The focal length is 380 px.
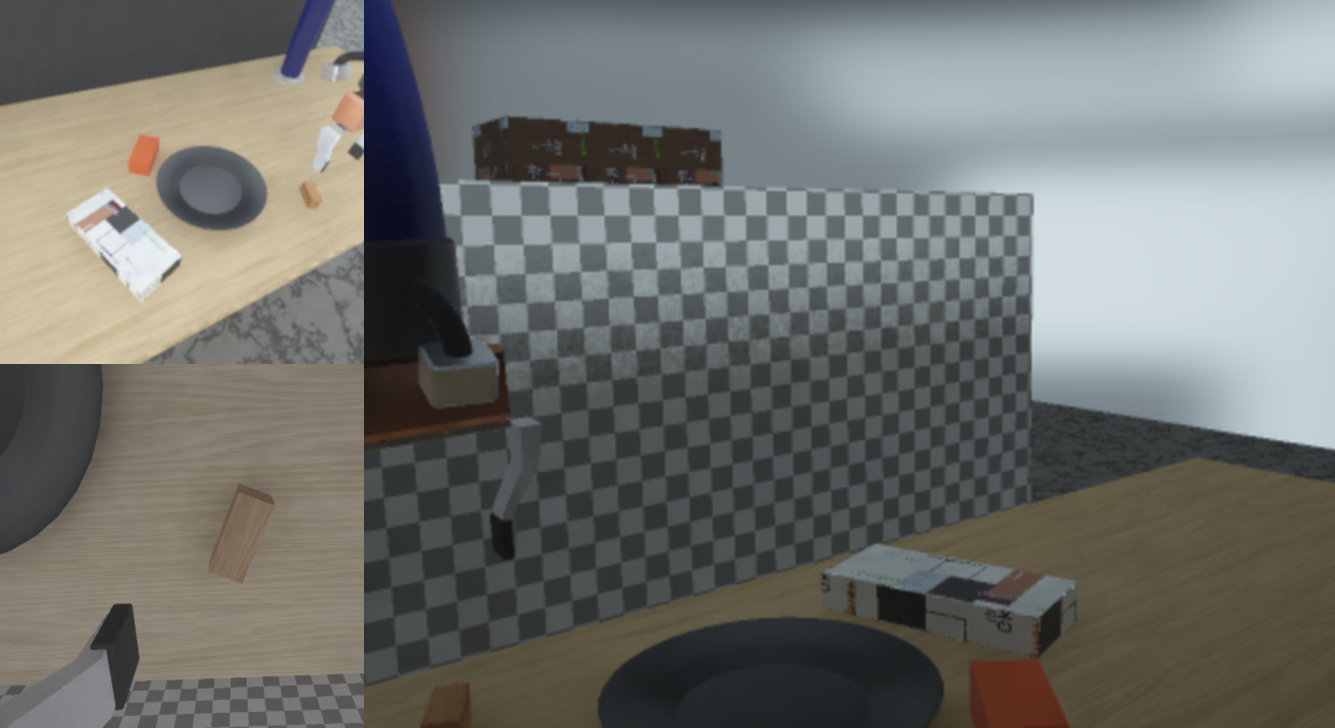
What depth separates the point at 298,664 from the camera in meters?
0.256

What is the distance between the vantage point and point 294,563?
23.0 cm

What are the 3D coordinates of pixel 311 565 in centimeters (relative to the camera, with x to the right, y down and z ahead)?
(8.1, 1.2, 22.9)

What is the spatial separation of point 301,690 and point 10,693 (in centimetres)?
54.1

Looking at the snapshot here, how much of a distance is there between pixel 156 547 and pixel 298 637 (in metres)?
0.113

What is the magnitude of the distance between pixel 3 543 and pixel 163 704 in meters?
0.524

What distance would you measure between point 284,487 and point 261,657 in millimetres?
120

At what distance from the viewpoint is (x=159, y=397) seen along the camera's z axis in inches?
8.19

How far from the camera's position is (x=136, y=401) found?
0.690 feet

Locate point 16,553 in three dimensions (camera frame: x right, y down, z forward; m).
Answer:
(-0.103, 0.005, 0.252)

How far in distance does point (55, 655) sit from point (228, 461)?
0.592 ft

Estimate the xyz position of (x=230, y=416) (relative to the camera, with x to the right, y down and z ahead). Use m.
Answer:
(0.027, -0.071, 0.206)

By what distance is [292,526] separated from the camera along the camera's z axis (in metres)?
0.222

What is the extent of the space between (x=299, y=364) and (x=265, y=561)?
0.372 ft

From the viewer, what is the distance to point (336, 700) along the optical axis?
0.618 metres

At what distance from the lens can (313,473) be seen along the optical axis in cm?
21.0

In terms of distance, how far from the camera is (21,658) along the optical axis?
281 millimetres

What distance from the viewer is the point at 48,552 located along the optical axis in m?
0.249
